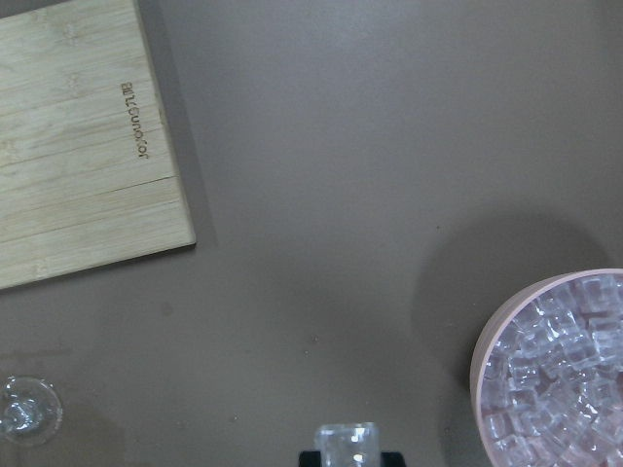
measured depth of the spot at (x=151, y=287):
0.43 meters
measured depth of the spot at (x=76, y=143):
0.41 meters
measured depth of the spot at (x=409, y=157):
0.42 meters
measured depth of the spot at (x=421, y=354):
0.43 meters
